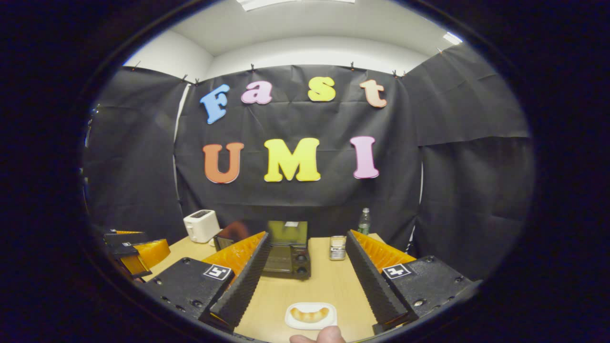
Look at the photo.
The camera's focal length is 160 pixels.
Input: Guess how far point (183, 130) is from the lens.
Output: 80.1 cm
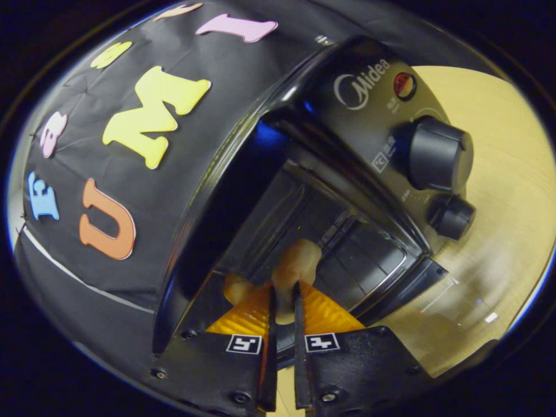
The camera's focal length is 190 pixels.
Input: Guess how far point (220, 97) is from the lens.
Output: 45.4 cm
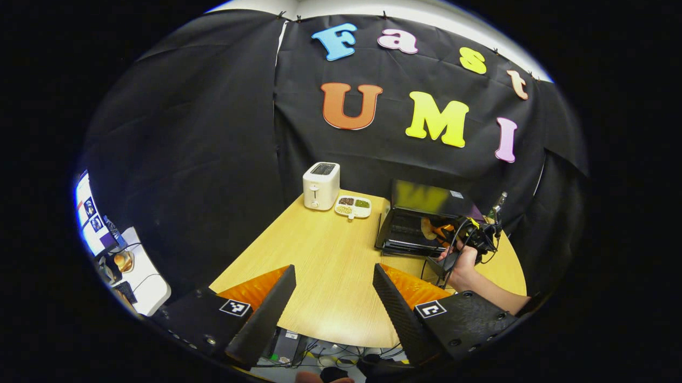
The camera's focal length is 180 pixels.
Input: Guess how far the toaster at (321, 185) is from the lens.
Output: 61.2 cm
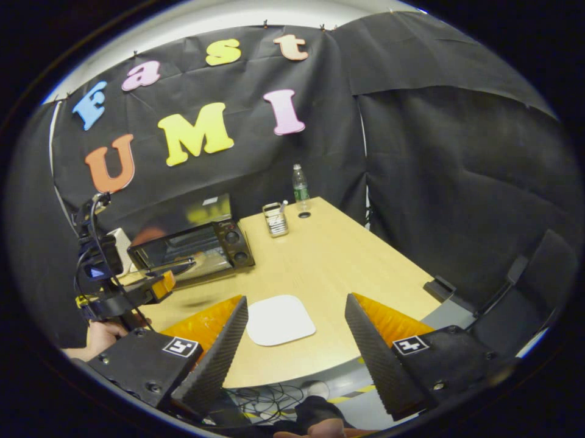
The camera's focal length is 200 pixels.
Input: Guess how far point (356, 106) is from the lens.
Output: 97.6 cm
